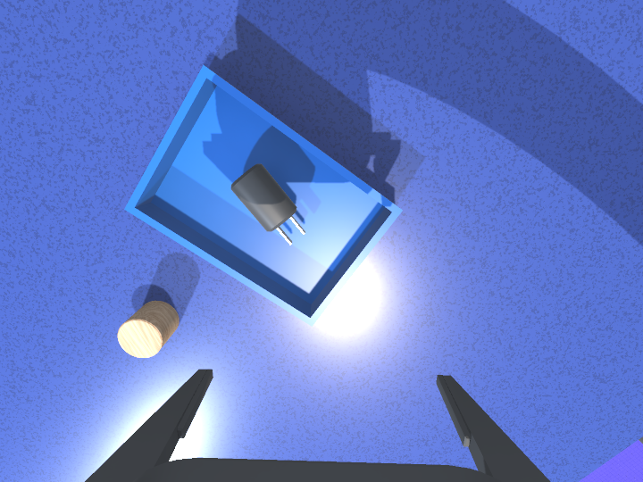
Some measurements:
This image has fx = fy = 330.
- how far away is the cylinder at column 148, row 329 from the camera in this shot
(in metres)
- 0.249 m
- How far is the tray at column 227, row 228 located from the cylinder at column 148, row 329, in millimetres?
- 95 mm
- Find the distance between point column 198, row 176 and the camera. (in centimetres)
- 24.7 cm
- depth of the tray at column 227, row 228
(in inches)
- 10.2 in
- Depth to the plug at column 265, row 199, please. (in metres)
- 0.227 m
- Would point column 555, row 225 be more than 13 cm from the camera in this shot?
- Yep
